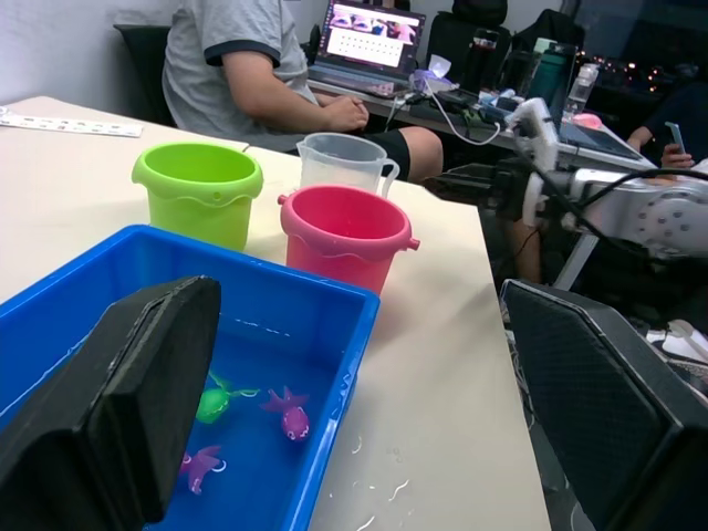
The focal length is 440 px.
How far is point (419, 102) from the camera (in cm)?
125.8
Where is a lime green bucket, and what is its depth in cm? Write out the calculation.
Position in the image: (202, 187)
Edges: (133, 170), (250, 204)
Apparent size = sqrt((250 - 133)**2 + (204 - 170)**2) = 122 px
True size ~ 10.4 cm
Distance = focal length * true size / apparent size = 440 * 10.4 / 122 = 37.5 cm
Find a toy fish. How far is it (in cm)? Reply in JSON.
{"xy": [295, 423], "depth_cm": 27.3}
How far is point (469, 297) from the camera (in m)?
0.49
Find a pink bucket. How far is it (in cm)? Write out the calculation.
Position in the image: (337, 242)
Edges: (281, 214), (399, 250)
Apparent size = sqrt((399 - 281)**2 + (250 - 214)**2) = 123 px
True size ~ 10.2 cm
Distance = focal length * true size / apparent size = 440 * 10.2 / 123 = 36.5 cm
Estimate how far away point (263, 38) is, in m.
0.90
